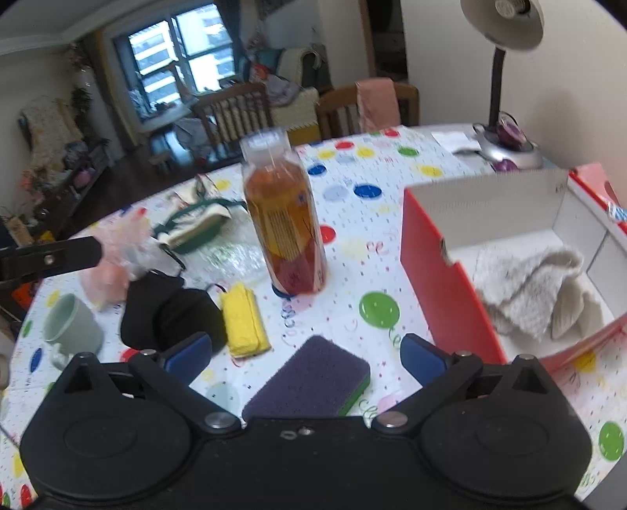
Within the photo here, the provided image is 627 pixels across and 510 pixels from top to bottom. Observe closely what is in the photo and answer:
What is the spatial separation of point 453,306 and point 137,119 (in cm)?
496.1

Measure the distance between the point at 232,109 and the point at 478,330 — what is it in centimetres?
180.2

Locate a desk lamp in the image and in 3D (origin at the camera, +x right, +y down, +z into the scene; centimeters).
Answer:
[496,82], at (39.1, -38.2, 42.0)

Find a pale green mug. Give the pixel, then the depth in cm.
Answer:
(70, 321), 27.0 cm

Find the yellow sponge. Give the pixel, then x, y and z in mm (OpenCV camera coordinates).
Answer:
(243, 321), at (-67, 57, 295)

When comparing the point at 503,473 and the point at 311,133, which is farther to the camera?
the point at 311,133

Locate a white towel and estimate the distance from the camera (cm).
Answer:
(525, 290), 21.7 cm

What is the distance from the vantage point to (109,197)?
8.521ft

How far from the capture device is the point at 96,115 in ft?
9.836

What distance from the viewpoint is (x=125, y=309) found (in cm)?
27.6

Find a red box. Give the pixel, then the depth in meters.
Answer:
(443, 267), 0.224 meters

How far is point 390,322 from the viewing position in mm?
290

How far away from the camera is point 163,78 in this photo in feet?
11.268

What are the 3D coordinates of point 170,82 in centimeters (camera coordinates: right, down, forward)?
(-214.6, -286.4, 351.6)

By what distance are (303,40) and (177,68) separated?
274.9 centimetres

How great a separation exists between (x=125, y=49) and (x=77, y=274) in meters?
4.728

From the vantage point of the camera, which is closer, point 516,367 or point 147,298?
point 516,367

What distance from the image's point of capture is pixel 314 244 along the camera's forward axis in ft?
0.970

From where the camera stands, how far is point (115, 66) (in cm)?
293.0

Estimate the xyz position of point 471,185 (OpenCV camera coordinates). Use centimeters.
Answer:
(18.1, -9.0, 28.0)

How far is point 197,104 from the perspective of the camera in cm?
145.8

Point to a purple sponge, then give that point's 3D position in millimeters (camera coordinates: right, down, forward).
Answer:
[309,383], at (1, 97, 232)

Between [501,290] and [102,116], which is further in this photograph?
[102,116]
